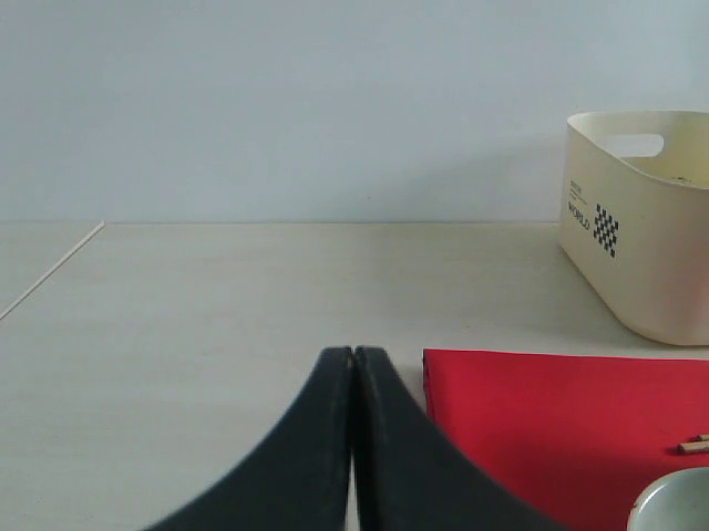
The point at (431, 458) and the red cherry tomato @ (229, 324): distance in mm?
This image doesn't seem to have a red cherry tomato in it.
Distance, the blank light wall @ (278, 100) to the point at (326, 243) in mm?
178 mm
